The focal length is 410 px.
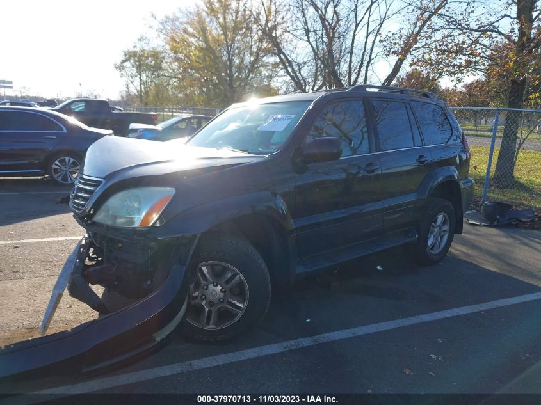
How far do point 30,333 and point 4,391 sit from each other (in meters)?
1.02

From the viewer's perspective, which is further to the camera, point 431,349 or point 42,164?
point 42,164

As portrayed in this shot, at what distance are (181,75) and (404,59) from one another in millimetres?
21286

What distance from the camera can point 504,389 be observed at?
2736mm

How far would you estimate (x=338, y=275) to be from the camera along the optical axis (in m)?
4.59

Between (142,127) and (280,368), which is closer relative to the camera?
(280,368)

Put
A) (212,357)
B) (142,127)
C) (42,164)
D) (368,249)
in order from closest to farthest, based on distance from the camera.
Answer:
(212,357)
(368,249)
(42,164)
(142,127)

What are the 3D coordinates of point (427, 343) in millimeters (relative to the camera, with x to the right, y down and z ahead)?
(1248, 1121, 3248)

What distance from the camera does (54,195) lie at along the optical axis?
8.07 meters

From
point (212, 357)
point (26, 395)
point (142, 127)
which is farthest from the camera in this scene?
point (142, 127)

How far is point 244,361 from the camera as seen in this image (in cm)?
292

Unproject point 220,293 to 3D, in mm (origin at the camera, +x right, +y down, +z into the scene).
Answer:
(-365, 669, 2998)

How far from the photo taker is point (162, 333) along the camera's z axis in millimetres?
2477

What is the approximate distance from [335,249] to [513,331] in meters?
1.65

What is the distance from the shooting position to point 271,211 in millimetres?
3129

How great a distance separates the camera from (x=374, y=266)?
4973 millimetres

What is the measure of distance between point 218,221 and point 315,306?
153 centimetres

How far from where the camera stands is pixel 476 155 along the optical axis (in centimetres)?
1199

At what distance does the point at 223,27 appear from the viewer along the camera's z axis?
943 inches

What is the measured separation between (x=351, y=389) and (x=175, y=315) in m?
1.22

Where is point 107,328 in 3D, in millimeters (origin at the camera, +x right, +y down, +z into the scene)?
(-921, 714, 2322)

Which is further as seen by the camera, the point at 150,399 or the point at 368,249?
the point at 368,249

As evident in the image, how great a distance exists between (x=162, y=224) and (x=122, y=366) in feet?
2.81
